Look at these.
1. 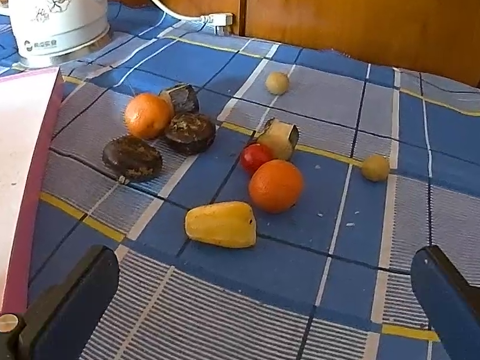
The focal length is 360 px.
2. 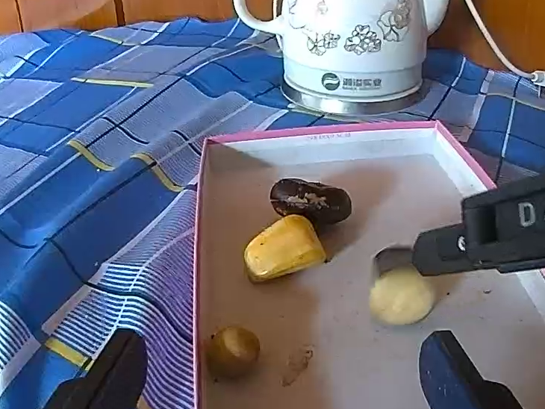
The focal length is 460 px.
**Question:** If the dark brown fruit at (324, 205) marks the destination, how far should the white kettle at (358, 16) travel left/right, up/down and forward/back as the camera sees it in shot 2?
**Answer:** 4.3 cm left; 17.1 cm down; 11.6 cm back

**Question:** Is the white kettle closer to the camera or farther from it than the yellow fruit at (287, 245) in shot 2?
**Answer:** Farther

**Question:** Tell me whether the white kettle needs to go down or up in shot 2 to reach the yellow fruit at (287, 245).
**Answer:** Down

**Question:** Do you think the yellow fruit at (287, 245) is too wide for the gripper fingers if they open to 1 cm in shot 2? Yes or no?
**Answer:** Yes

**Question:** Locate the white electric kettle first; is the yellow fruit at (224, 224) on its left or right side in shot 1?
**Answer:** Right

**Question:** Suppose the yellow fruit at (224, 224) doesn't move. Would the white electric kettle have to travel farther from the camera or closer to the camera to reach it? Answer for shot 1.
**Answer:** Closer

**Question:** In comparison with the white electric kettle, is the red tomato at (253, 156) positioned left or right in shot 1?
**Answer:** Right

